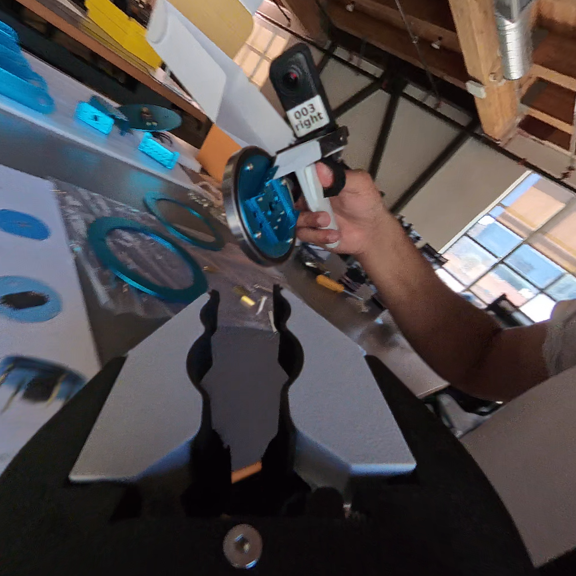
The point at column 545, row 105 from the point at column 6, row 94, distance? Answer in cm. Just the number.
652.3
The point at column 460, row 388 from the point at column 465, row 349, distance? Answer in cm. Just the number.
6.5
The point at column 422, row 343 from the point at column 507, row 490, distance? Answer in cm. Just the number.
25.4
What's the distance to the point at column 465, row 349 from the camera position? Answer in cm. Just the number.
44.5
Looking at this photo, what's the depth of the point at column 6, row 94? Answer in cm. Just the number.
35.1
